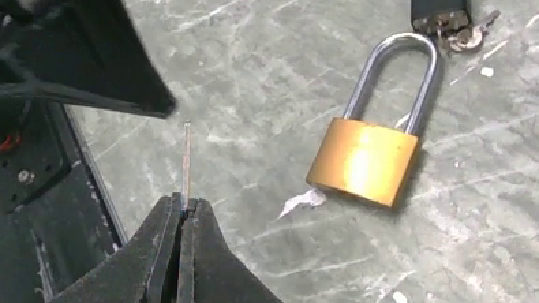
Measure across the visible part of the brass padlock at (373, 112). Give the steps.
True size ≈ 4.7 cm
Opposite edges: (348, 102), (418, 132)
Size in the image = sqrt((418 - 348)^2 + (132 - 102)^2) = 76 px
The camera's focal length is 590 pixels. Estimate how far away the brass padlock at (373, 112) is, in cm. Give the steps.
Distance from the camera = focal length * true size / size in the image = 590 * 4.7 / 76 = 36.5 cm
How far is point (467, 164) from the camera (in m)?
0.333
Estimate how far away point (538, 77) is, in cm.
33.3
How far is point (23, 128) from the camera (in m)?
0.532
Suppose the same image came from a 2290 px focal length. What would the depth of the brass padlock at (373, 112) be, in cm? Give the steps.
Distance from the camera = focal length * true size / size in the image = 2290 * 4.7 / 76 = 141.6 cm
